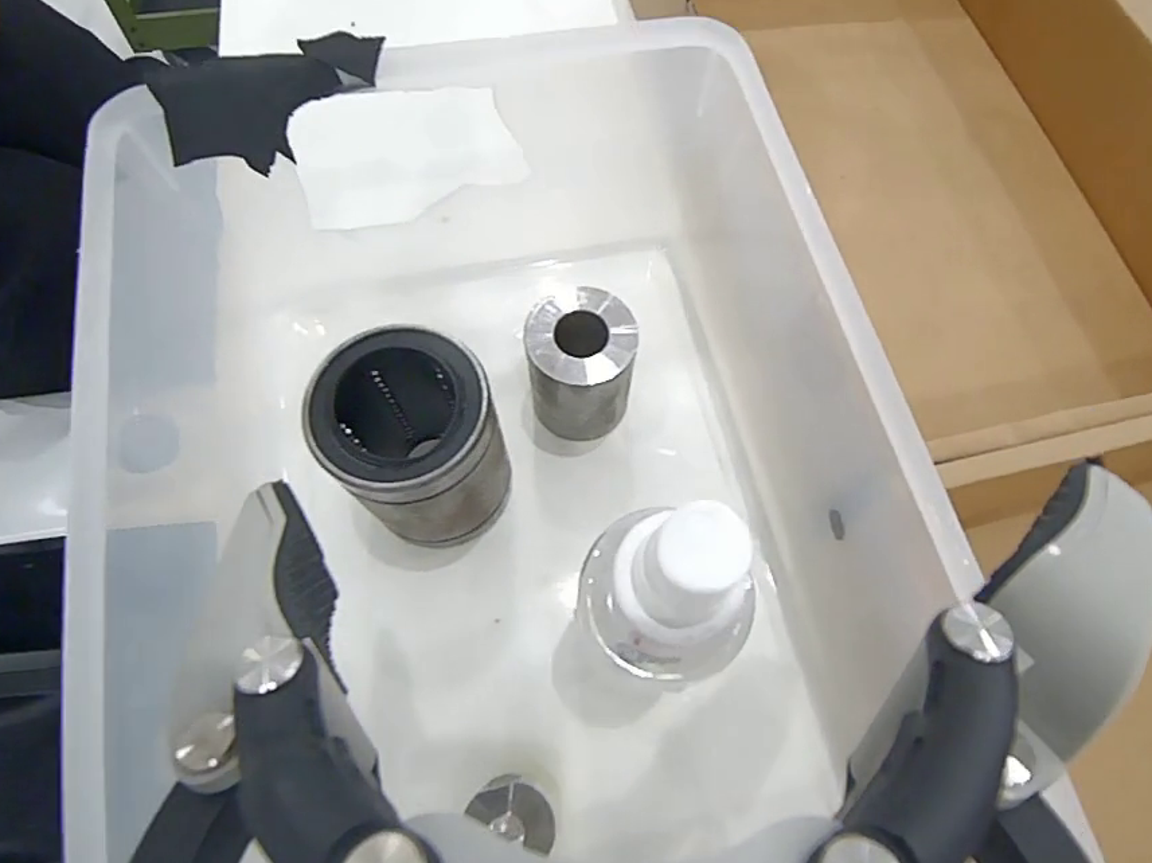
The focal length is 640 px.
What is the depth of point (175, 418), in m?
0.181
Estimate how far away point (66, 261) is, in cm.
42.9
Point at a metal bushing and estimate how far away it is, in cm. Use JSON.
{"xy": [401, 421], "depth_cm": 21.6}
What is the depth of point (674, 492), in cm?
24.8
